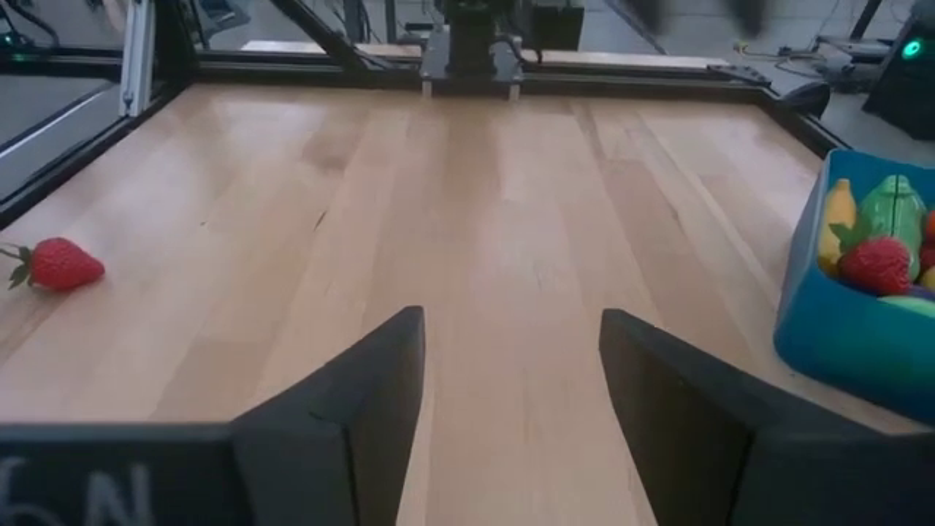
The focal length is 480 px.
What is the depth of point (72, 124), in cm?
49.4
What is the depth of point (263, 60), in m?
0.620
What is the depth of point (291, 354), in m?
0.273
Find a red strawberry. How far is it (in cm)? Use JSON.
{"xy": [60, 268], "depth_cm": 29.4}
